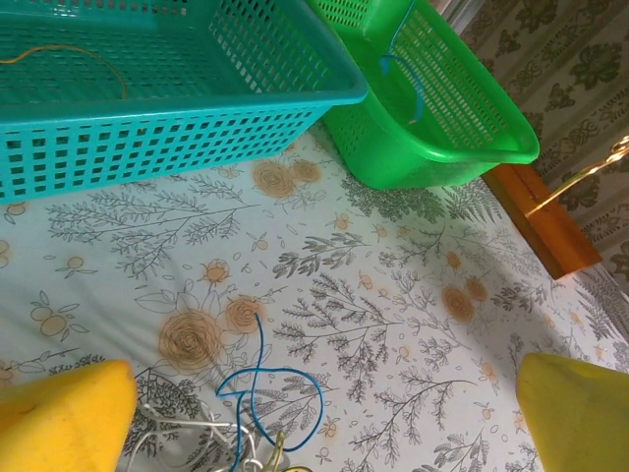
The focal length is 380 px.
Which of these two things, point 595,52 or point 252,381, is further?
point 595,52

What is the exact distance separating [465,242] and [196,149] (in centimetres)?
31.7

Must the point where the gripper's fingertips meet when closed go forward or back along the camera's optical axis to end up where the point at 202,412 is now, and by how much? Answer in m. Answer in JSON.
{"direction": "forward", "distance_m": 0.136}

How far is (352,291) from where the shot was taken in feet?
1.088

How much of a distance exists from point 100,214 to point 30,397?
223mm

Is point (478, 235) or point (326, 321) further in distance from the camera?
point (478, 235)

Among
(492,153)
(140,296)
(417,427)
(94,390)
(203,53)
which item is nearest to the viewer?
(94,390)

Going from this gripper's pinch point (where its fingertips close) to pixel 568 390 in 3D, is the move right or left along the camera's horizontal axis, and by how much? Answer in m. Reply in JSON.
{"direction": "right", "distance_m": 0.048}

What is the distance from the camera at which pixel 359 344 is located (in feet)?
1.001

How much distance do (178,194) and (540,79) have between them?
0.652 metres

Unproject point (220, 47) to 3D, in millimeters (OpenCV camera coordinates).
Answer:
(-106, -206, 414)

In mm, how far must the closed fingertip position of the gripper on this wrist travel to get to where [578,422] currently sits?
53

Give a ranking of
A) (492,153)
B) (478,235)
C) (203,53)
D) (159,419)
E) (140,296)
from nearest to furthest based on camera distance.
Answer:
(159,419), (140,296), (492,153), (203,53), (478,235)

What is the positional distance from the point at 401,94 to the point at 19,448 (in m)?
0.598

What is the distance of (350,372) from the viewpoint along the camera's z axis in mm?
288

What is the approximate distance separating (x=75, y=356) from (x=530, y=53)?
777 mm

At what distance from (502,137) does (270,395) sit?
421mm

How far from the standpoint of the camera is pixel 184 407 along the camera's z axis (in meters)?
0.226

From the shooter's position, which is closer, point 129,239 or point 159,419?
point 159,419

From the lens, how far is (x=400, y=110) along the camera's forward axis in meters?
0.547

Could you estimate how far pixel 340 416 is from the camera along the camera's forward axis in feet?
0.871

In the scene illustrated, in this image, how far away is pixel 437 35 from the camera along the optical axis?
0.552 meters

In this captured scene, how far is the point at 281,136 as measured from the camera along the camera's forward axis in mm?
336

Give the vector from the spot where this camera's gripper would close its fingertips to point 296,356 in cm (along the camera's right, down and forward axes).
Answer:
(-1.7, 5.2, 18.2)

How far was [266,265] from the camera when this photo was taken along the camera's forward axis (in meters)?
0.308

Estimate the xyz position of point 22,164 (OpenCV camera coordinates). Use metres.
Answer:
(-0.162, -0.039, 0.207)

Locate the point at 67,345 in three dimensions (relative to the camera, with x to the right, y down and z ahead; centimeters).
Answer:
(-14.3, 6.2, 21.7)
